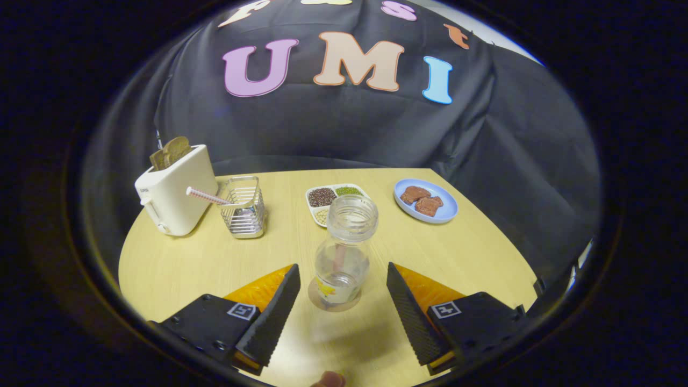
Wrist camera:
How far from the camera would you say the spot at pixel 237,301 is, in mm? Approx. 72 mm
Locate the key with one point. The camera can't see the key from here.
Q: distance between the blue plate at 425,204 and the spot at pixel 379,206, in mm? Approx. 128 mm
